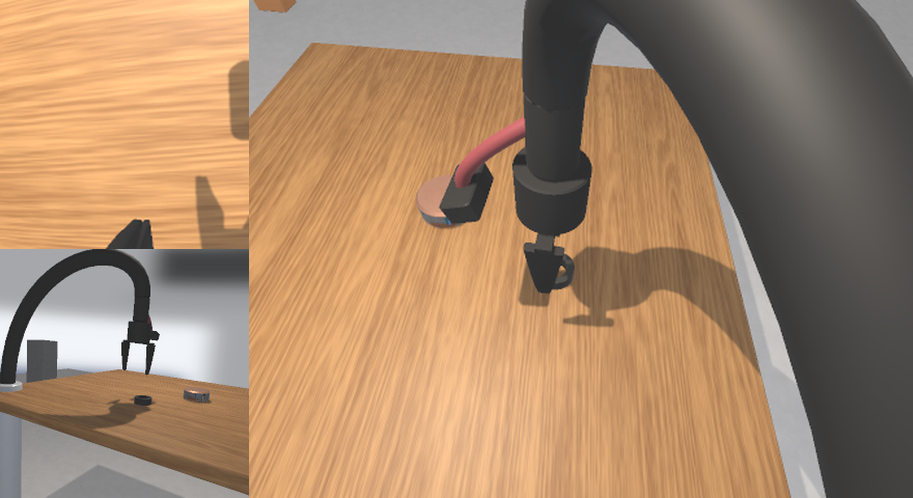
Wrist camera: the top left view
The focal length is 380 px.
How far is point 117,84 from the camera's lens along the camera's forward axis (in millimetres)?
207

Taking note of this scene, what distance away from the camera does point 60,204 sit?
247 millimetres

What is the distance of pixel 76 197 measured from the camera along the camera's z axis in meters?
0.240

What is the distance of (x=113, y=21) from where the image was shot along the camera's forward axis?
19.7 cm

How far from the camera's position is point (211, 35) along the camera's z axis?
0.600ft

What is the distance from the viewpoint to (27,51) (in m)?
0.220

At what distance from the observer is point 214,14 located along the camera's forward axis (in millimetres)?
179
